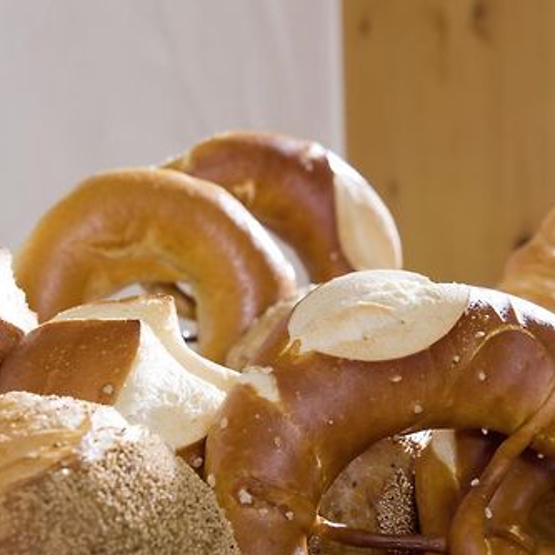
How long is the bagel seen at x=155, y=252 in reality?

11.0 cm

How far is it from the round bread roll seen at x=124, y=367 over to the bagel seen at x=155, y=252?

18.0 cm

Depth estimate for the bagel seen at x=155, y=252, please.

86.3 cm

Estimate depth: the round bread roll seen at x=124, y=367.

69.0 cm

